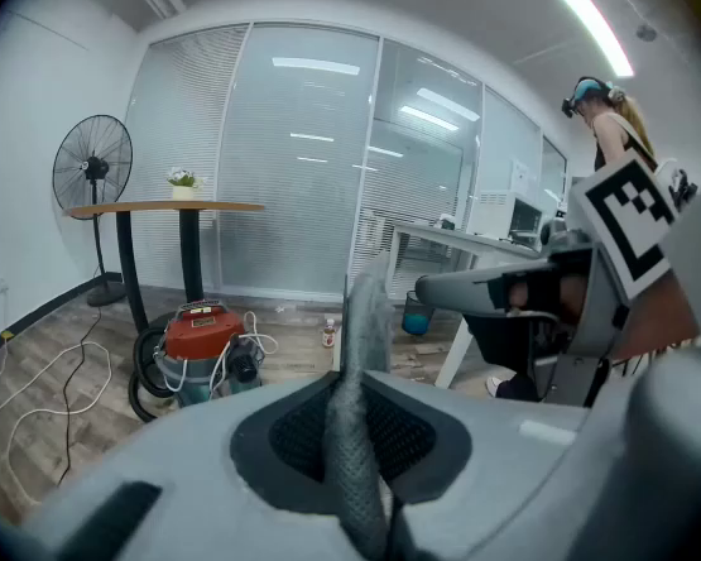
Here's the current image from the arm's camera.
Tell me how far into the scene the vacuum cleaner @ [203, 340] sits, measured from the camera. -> approximately 0.376 metres
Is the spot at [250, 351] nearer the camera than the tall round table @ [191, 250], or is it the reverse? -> the spot at [250, 351]
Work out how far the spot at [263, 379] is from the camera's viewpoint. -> approximately 0.773 metres
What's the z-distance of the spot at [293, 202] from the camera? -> approximately 1.327 metres
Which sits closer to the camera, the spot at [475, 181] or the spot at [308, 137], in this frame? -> the spot at [308, 137]
